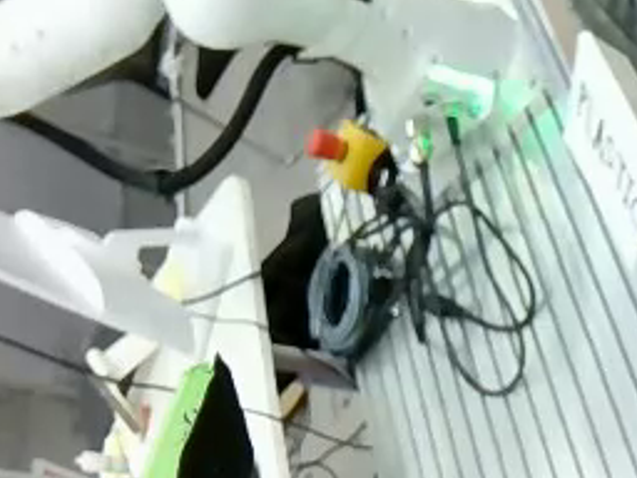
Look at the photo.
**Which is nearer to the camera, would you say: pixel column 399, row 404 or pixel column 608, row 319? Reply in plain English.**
Looking at pixel column 399, row 404 and pixel column 608, row 319, the camera sits closer to pixel column 608, row 319.

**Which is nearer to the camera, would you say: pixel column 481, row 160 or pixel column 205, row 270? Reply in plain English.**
Looking at pixel column 481, row 160 and pixel column 205, row 270, the camera sits closer to pixel column 481, row 160.

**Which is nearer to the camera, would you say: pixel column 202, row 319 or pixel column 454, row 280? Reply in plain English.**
Looking at pixel column 202, row 319 and pixel column 454, row 280, the camera sits closer to pixel column 454, row 280.

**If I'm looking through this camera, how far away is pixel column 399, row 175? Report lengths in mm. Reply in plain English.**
The range from the camera to pixel column 399, row 175 is 862 mm.

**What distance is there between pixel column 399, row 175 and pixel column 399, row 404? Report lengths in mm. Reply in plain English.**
The straight-line distance between pixel column 399, row 175 and pixel column 399, row 404 is 218 mm.

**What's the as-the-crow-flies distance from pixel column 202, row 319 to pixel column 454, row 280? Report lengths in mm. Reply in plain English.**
The vector from pixel column 202, row 319 to pixel column 454, row 280 has a length of 398 mm.

